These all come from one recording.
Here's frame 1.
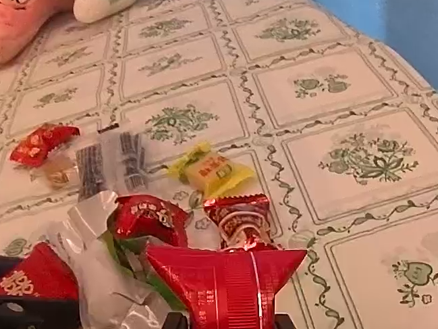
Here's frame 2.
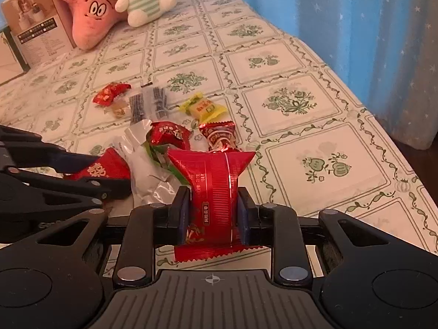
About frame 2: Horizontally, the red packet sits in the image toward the left.
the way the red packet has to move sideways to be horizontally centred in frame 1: right.
